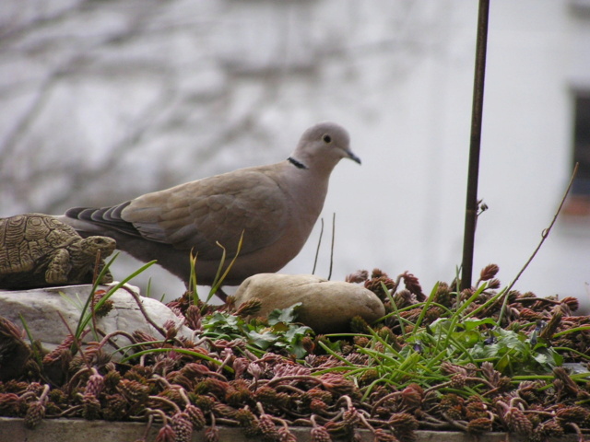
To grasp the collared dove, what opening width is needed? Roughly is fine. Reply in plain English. The collared dove: about 4 inches.
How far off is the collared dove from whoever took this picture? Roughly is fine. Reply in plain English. Maybe 46 inches.
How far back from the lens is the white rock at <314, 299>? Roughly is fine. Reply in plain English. Roughly 36 inches from the viewpoint.
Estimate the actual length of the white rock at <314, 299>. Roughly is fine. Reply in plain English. It's about 5 inches long.
